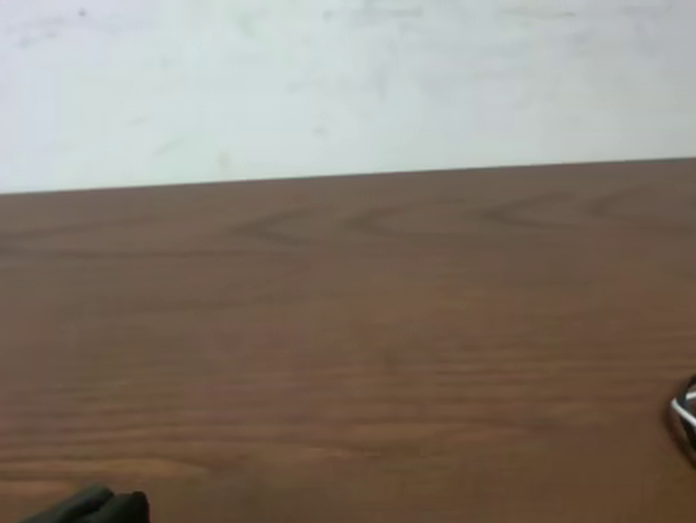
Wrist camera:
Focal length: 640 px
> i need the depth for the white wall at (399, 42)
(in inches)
About 22.1 inches
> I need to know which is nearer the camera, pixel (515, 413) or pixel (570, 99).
Pixel (515, 413)
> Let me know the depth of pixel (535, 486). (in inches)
About 11.3 inches
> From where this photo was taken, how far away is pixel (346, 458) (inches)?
About 12.3 inches
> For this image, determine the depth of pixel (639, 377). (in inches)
About 13.6 inches
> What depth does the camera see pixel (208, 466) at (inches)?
About 12.4 inches
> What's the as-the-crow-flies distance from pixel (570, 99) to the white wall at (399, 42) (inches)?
About 6.7 inches
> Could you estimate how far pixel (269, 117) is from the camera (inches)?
About 23.2 inches
